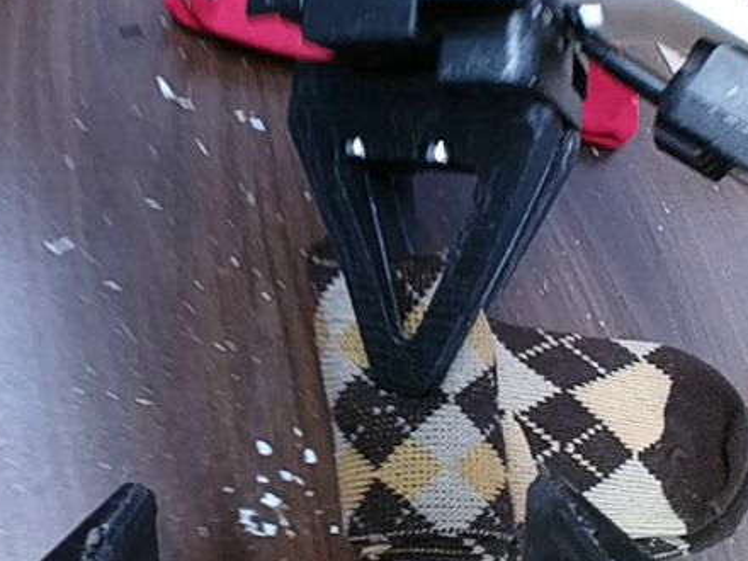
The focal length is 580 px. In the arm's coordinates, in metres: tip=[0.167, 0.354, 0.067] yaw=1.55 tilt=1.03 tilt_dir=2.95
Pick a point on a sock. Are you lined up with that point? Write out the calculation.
Sock: pixel (634, 422)
Going straight down, the gripper lands at: (285, 529)
Offset right in the image: about 0.116 m
Offset up in the image: about 0.027 m
Image right, in the arm's axes = (cos(yaw), sin(yaw)) = (cos(1.55), sin(1.55)) = (0.021, 1.000)
Image up, in the arm's axes = (-sin(yaw), cos(yaw)) = (-1.000, 0.021)
Move = offset right * image right + offset up * image up = 0.116 * (0.021, 1.000) + 0.027 * (-1.000, 0.021) = (-0.025, 0.117) m
Goal = tip + move = (0.167, 0.354) + (-0.025, 0.117) = (0.142, 0.471) m
Length of the move = sqrt((-0.025)^2 + 0.117^2) = 0.120 m
Lined up (within 0.02 m)? 0.120 >= 0.02, so no
